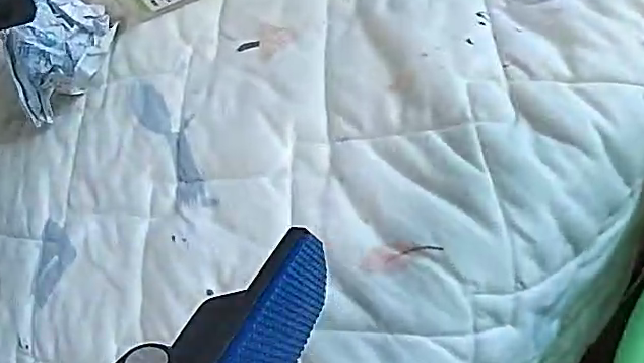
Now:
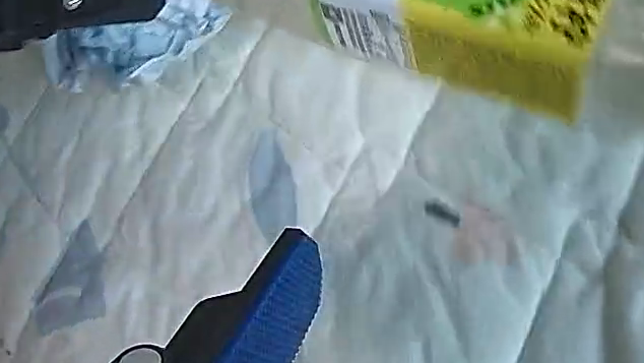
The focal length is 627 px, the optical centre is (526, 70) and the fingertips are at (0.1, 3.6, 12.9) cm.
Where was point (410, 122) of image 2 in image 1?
[213, 20]
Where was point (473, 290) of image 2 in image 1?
[281, 65]
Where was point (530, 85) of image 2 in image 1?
out of view
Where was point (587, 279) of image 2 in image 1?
[347, 21]
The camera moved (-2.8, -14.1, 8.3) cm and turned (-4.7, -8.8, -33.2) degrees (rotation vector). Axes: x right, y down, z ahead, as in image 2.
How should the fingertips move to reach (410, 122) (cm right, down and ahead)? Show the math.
In image 1: (213, 20)
Lens distortion: too large to triangulate
Depth ≈ 22.4 cm
Right of the camera = (x − centre x) × depth / focal length = (410 − 526) × 22.4 / 627 = -4.1 cm
Down from the camera = (y − centre y) × depth / focal length = (122 − 70) × 22.4 / 627 = 1.9 cm
Offset = (right, down, depth) − fingertips = (-4.1, 1.9, 22.4) − (0.1, 3.6, 12.9) = (-4.2, -1.7, 9.5) cm
Between the fingers? no
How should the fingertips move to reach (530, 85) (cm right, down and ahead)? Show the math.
In image 1: out of view, so can't triangulate
Depth ≈ 20.7 cm
Right of the camera = (x − centre x) × depth / focal length = (530 − 526) × 20.7 / 627 = 0.1 cm
Down from the camera = (y − centre y) × depth / focal length = (85 − 70) × 20.7 / 627 = 0.5 cm
Offset = (right, down, depth) − fingertips = (0.1, 0.5, 20.7) − (0.1, 3.6, 12.9) = (0.0, -3.1, 7.8) cm
Between the fingers? no
